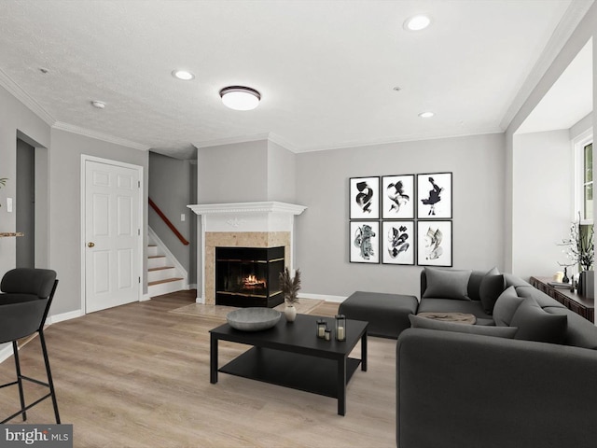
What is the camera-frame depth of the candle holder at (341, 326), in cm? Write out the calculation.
Edges: (340, 314), (341, 341)
Real span across the view ≈ 19.2 cm
Span in the image = sqrt((341 - 340)^2 + (341 - 314)^2) = 27 px
Focal length ≈ 330 px
Depth = focal length * real span / span in the image = 330 * 19.2 / 27 = 234.7 cm
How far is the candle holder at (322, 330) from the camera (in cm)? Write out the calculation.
Edges: (321, 319), (321, 338)
Real span across the view ≈ 14.1 cm
Span in the image = 338 - 319 = 19 px
Depth = focal length * real span / span in the image = 330 * 14.1 / 19 = 244.9 cm
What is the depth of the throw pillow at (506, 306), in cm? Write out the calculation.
Edges: (515, 288), (495, 325)
Real span across the view ≈ 31.3 cm
Span in the image = sqrt((515 - 495)^2 + (325 - 288)^2) = 42 px
Depth = focal length * real span / span in the image = 330 * 31.3 / 42 = 245.9 cm
